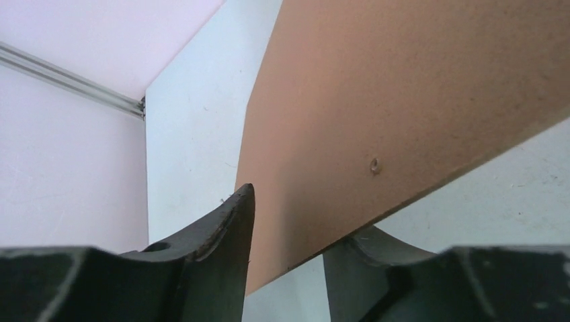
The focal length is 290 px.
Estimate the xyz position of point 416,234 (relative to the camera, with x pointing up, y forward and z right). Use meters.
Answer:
(-0.069, 0.272, 0.123)

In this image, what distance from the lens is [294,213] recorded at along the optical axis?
14.3cm

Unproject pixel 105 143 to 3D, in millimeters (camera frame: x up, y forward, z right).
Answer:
(44, 672, -424)

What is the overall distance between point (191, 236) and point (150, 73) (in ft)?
2.458

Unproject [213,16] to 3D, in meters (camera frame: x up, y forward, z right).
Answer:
(0.329, 0.646, -0.164)

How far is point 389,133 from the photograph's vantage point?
0.311ft

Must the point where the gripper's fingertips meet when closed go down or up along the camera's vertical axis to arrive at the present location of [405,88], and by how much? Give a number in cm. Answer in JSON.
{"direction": "up", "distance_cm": 4.2}

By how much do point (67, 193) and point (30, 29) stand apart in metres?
0.337

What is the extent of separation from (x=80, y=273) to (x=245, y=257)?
90 mm

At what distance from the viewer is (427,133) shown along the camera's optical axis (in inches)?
3.17

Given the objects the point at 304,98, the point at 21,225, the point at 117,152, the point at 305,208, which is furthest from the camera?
the point at 117,152

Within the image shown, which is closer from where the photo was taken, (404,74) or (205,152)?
(404,74)

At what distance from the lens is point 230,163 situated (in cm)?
46.7

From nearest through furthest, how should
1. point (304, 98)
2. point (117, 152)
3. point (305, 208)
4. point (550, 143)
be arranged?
point (305, 208) → point (304, 98) → point (550, 143) → point (117, 152)

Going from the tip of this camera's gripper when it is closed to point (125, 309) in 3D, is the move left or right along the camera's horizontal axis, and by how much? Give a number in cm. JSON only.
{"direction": "left", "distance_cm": 2.0}

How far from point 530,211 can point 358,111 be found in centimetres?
20.9

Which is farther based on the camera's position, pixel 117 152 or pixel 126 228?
pixel 117 152

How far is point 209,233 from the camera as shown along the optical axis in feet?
0.290

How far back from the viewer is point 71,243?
1.677 ft

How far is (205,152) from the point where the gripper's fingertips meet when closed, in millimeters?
397

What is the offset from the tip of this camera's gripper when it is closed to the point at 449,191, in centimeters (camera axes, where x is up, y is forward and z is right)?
(-1.0, 11.6, 15.2)

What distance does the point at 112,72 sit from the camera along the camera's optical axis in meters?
0.690

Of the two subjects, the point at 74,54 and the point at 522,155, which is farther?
the point at 74,54

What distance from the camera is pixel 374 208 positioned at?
92 millimetres

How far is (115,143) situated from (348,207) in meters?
0.733

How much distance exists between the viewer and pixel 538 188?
8.99 inches
